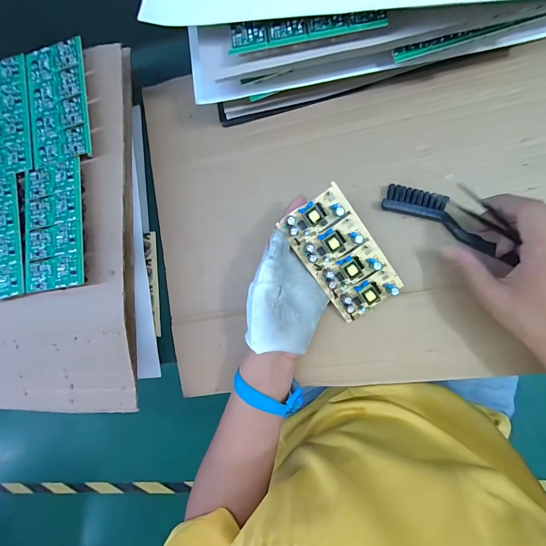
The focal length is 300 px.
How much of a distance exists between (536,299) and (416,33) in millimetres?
257

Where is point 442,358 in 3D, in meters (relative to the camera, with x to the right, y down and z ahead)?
(0.188, 0.095, 0.332)

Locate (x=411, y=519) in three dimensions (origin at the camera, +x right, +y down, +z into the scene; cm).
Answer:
(10.4, 18.4, 22.4)

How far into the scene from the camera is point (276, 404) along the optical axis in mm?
319

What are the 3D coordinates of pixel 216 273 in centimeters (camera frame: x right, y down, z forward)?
(-7.0, 0.0, 37.1)

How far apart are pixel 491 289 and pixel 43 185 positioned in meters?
0.463

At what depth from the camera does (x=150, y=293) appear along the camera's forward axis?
0.384m

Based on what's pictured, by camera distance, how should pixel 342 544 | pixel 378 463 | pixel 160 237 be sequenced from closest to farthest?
pixel 342 544 → pixel 378 463 → pixel 160 237

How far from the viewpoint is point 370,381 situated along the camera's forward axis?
0.357m

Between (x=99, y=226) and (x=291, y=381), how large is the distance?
275mm

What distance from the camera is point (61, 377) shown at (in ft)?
1.093

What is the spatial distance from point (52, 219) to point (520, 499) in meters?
0.526

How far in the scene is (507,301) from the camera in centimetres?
26.2

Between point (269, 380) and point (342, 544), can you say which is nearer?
point (342, 544)

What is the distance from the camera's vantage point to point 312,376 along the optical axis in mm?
354

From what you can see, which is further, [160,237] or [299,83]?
[160,237]

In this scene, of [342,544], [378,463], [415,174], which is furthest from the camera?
[415,174]

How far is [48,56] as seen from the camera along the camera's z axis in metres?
0.338

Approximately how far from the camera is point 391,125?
1.135 ft

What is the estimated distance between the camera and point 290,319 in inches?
11.87

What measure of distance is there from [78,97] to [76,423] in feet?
6.053

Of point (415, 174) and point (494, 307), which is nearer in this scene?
point (494, 307)

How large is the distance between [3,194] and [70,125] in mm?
110
